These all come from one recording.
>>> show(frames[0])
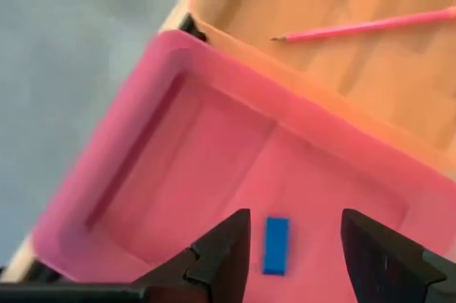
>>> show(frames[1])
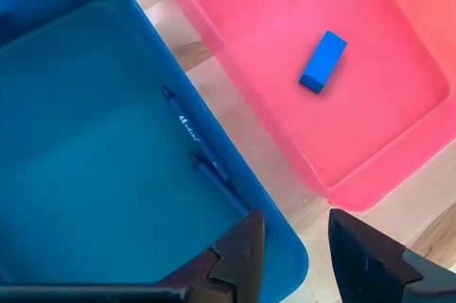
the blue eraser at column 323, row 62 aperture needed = 21 millimeters.
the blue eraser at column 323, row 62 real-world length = 50 millimeters.
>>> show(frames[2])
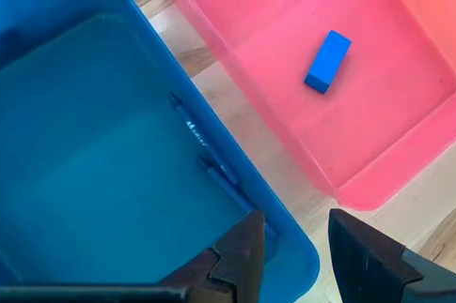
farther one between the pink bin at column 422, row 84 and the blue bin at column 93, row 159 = The pink bin.
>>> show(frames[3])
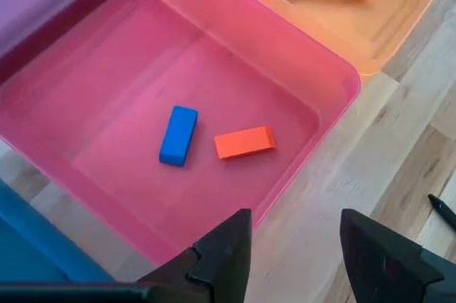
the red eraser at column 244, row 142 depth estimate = 255 millimeters.
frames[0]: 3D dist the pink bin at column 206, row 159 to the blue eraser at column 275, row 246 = 99 millimeters.
